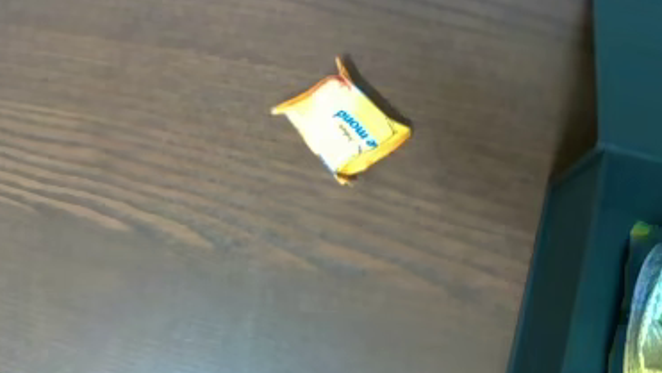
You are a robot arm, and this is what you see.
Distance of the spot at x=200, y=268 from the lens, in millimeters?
Roughly 393 mm from the viewpoint.
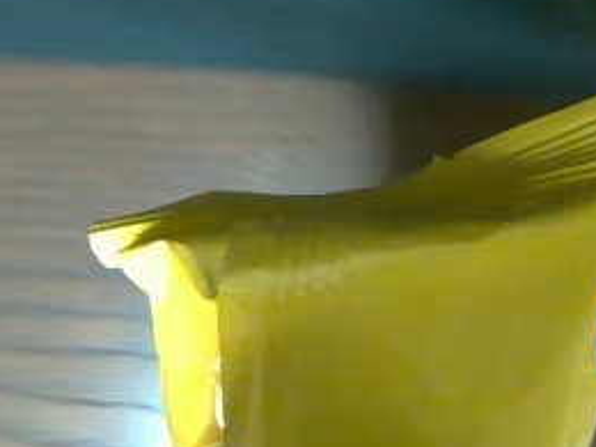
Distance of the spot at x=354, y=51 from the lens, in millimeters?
Roughly 143 mm from the viewpoint.
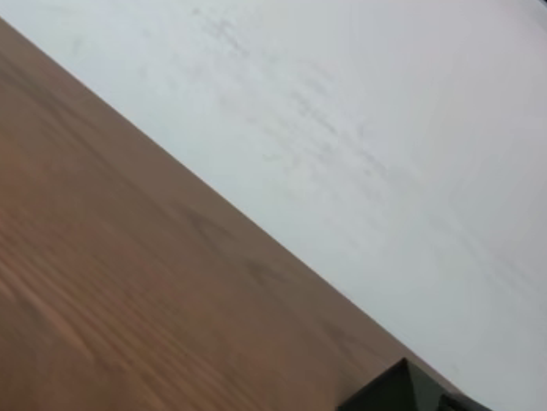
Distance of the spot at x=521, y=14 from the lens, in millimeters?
Roughly 591 mm from the viewpoint.
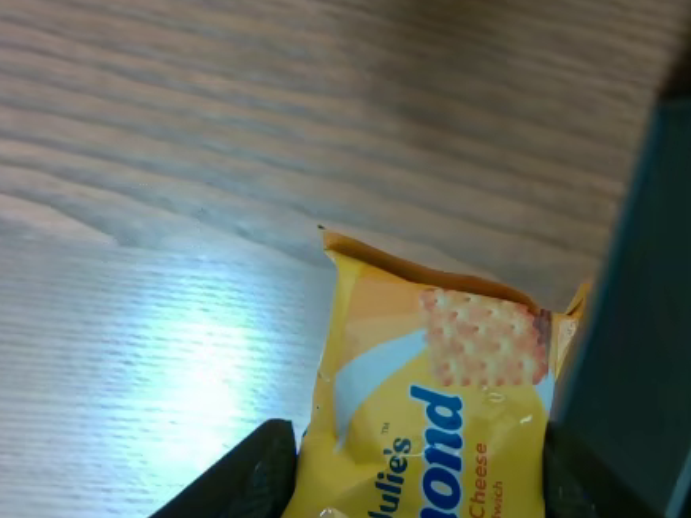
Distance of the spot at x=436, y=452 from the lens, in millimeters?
Roughly 73 mm from the viewpoint.
